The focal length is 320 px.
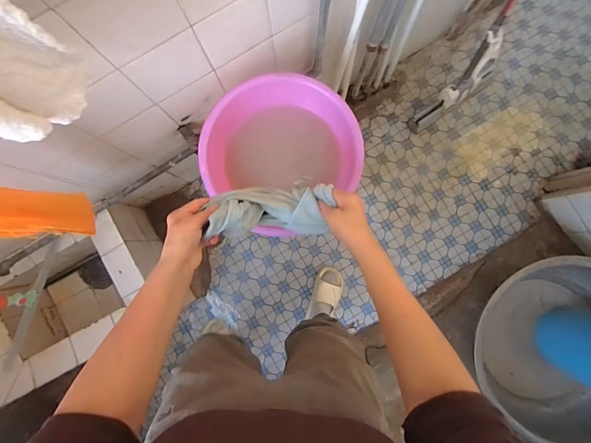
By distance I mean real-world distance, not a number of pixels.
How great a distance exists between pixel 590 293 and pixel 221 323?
1.413m

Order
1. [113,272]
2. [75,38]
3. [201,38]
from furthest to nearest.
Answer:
[113,272] → [201,38] → [75,38]

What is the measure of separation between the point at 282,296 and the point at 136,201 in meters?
0.679

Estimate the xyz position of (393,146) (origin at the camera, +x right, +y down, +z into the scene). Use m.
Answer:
(0.409, -0.311, 1.323)

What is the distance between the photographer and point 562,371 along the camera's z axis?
45.75 inches

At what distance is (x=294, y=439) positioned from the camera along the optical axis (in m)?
0.255

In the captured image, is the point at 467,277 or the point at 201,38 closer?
the point at 201,38

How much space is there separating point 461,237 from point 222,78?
3.593 ft

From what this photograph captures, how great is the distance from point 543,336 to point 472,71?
1020 mm

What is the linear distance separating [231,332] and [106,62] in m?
1.065

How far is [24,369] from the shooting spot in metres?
1.063

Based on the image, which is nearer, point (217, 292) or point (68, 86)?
point (68, 86)

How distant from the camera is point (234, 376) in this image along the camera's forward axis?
530mm

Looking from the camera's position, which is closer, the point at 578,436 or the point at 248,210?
the point at 248,210

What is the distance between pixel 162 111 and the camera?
76.4cm

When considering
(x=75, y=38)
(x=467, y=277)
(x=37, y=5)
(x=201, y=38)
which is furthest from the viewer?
(x=467, y=277)

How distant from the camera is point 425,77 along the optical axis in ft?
4.383

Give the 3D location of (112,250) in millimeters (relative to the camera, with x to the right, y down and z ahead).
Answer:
(-597, 95, 1035)

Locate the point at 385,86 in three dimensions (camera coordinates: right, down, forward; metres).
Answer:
(0.379, -0.564, 1.327)

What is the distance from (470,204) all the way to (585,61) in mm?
777

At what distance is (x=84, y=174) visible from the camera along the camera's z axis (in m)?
0.853

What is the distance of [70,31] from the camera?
466mm

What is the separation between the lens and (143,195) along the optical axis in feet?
3.872
